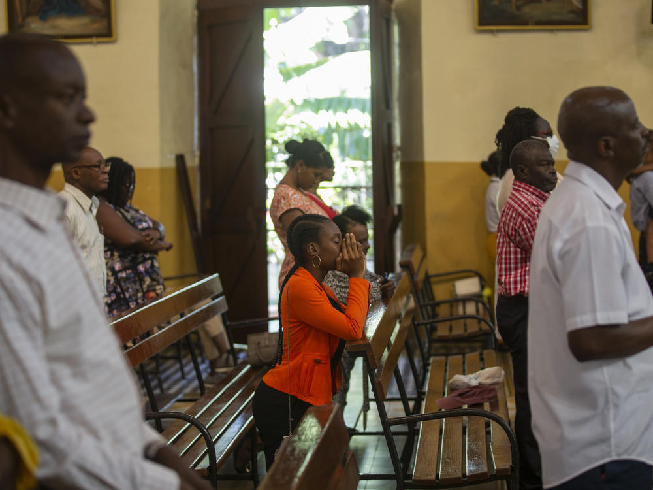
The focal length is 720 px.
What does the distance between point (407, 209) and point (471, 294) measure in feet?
4.98

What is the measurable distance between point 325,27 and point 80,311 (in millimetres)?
14251

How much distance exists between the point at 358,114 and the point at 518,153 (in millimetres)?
10284

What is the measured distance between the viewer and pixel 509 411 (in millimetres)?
4734

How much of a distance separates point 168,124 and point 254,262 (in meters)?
1.62

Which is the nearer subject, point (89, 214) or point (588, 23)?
point (89, 214)

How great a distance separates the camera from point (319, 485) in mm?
1632

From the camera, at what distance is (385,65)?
7520 mm

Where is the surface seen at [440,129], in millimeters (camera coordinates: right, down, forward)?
(1115, -1128, 7059)

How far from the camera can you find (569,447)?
5.88 ft

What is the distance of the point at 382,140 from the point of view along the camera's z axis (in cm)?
709

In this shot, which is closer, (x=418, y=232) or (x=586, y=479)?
(x=586, y=479)

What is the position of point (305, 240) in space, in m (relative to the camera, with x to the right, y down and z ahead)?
(-0.08, -0.02, 2.98)

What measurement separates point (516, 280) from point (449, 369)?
161cm

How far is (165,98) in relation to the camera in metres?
7.13

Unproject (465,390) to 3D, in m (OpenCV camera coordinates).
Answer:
(0.71, 0.74, 3.69)

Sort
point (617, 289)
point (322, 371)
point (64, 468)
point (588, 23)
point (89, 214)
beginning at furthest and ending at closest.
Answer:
point (588, 23) → point (89, 214) → point (322, 371) → point (617, 289) → point (64, 468)

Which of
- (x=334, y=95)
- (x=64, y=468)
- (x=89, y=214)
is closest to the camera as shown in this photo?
(x=64, y=468)

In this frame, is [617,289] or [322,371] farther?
[322,371]

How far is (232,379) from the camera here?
14.0 ft

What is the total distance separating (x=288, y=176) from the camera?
4496 millimetres

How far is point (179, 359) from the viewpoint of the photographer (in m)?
5.76

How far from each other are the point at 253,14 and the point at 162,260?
263 cm
